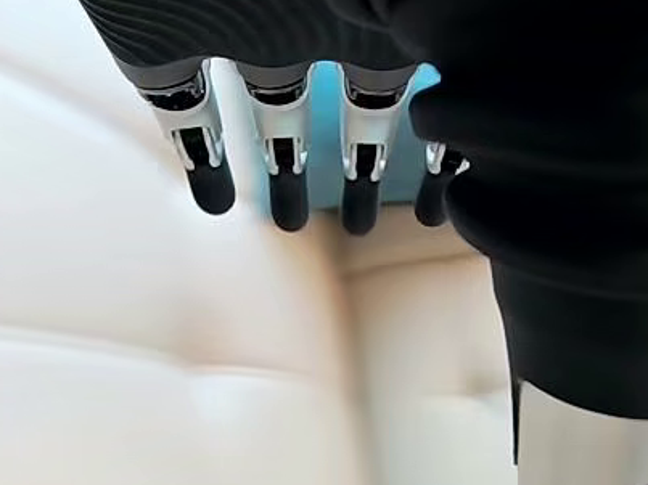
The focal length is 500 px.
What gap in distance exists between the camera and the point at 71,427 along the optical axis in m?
0.285

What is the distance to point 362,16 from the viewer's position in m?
0.069

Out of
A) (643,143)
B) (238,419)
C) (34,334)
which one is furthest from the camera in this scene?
(238,419)

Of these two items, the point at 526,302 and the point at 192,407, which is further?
the point at 192,407

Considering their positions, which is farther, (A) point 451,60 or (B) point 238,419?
(B) point 238,419

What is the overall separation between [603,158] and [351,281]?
2.388 ft

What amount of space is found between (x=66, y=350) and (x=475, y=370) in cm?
53.7

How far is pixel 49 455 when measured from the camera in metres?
0.268

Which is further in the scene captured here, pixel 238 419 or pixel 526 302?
pixel 238 419

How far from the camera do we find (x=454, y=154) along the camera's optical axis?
14.2cm

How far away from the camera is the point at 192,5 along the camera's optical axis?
0.269 ft

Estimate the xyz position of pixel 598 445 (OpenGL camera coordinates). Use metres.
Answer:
(0.035, -0.026, -0.060)

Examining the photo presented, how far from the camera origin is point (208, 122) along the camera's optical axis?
15.5 cm

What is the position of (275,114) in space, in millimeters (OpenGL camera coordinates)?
(-15, 38, -160)

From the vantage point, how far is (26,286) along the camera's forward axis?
0.297 meters

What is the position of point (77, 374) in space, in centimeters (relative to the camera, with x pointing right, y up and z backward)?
(-15.3, -8.2, -30.2)

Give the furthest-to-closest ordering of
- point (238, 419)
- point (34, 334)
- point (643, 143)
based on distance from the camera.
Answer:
point (238, 419) → point (34, 334) → point (643, 143)

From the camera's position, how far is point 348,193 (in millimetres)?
191

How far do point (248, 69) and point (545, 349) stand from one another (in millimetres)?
95

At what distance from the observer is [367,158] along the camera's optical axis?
176 mm

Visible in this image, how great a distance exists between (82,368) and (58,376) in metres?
0.017

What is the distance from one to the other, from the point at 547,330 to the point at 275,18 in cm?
6.1
